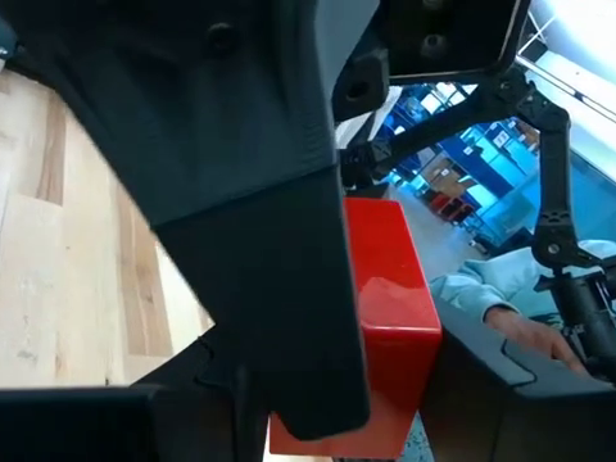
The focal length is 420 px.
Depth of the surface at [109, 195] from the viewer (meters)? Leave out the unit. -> 0.451
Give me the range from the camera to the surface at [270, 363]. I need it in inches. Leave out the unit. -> 2.5
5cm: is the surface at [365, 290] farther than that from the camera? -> yes
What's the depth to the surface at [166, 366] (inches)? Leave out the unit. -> 2.5
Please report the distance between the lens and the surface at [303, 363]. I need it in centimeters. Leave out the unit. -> 6.6
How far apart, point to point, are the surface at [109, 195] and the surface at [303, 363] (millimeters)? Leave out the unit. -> 445
